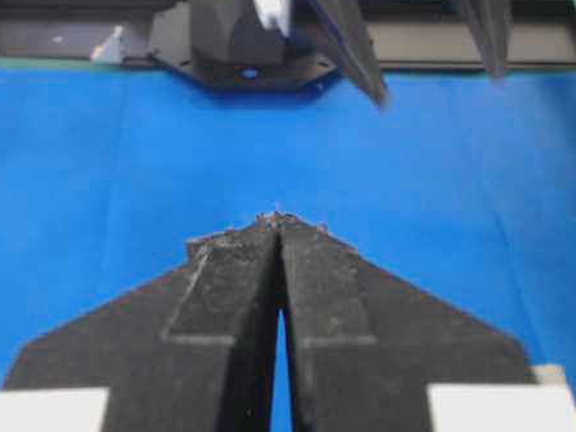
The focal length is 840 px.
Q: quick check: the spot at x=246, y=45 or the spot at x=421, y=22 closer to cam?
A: The spot at x=246, y=45.
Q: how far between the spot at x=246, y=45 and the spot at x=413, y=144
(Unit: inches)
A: approx 7.2 inches
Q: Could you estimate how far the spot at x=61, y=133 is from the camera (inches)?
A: 27.4 inches.
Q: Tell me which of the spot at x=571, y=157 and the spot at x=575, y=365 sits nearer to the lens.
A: The spot at x=575, y=365 is nearer.
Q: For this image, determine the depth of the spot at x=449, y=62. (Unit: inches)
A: Close to 32.8 inches.
